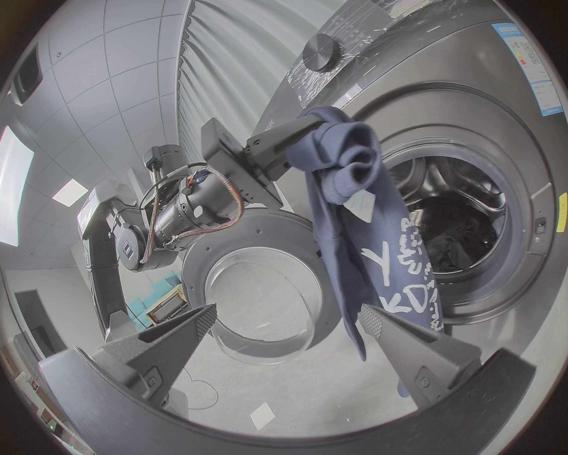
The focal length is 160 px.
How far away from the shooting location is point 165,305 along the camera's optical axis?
2.02m

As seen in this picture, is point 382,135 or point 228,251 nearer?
point 382,135

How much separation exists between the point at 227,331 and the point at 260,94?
4.041 feet

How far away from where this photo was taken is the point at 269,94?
76.5 cm

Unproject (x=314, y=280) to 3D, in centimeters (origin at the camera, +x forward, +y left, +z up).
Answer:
(35.4, -7.2, -12.6)

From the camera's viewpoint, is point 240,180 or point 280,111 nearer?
point 240,180

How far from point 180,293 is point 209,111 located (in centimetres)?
265.5

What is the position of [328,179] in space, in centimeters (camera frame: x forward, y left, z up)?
(11.5, -3.4, 3.7)

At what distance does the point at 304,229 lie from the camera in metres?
0.33

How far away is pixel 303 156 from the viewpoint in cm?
11.4

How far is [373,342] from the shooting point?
472 mm

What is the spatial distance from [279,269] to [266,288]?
0.06m

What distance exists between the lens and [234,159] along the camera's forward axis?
107 millimetres

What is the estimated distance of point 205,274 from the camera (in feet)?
1.15

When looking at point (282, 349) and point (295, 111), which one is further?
point (282, 349)

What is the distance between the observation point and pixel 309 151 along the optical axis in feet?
0.36

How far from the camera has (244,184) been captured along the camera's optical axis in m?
0.13

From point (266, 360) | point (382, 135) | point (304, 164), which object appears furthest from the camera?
point (266, 360)

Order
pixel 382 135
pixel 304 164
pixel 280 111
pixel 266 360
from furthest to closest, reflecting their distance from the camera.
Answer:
pixel 266 360, pixel 280 111, pixel 382 135, pixel 304 164

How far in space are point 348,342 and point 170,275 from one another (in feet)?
13.03

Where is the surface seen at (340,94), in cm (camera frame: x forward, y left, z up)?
(17.0, -8.0, 19.0)

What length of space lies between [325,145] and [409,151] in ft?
0.50

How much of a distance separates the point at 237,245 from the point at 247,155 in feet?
0.83
